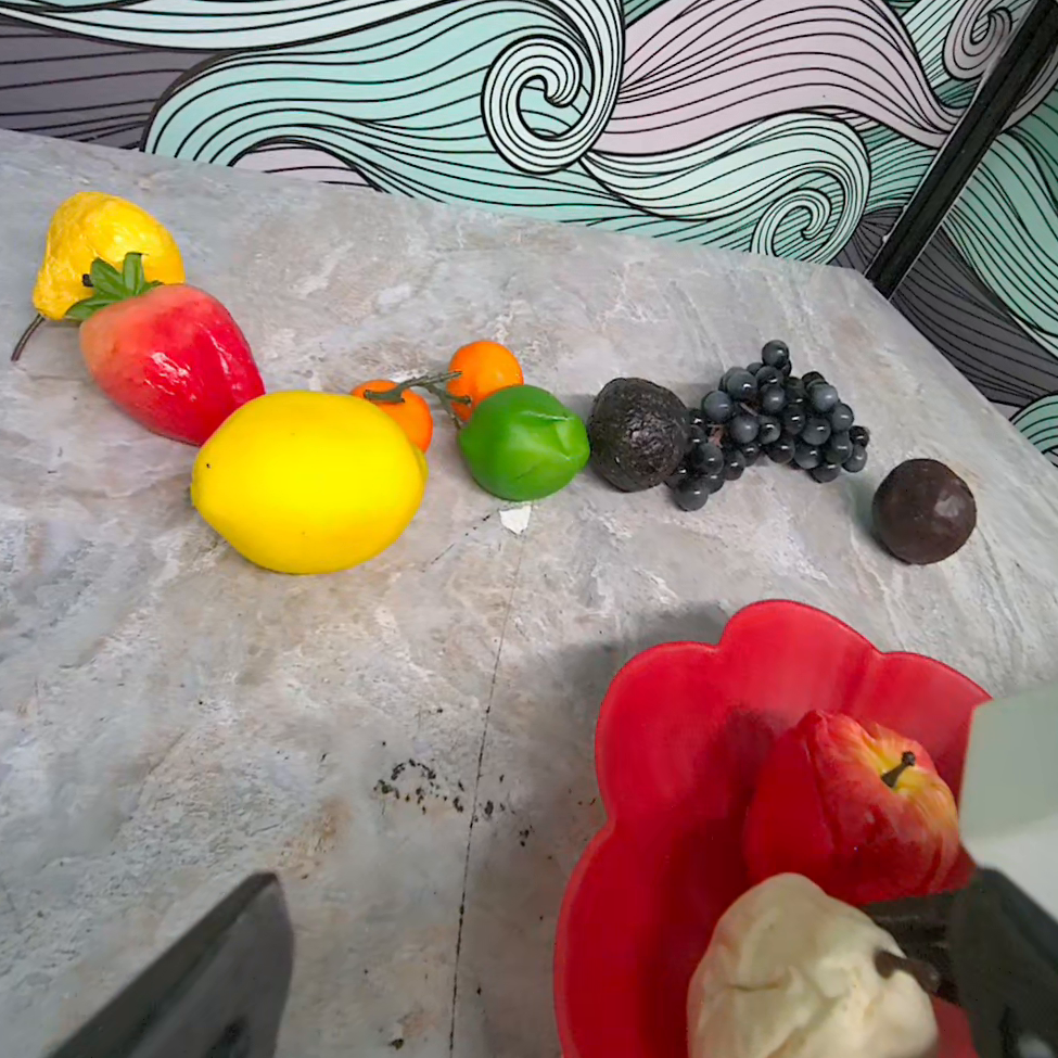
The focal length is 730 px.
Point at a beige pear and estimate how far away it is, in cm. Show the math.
Pixel: (801, 996)
Endpoints: (688, 993), (929, 993)
Span in pixels = 929 − 688 = 241 px
True span ≈ 6.2 cm
Depth = focal length × true span ÷ span in pixels = 730 × 6.2 ÷ 241 = 18.8 cm
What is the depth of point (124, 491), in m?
0.297
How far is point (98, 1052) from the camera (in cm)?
6.4
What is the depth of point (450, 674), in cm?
29.7
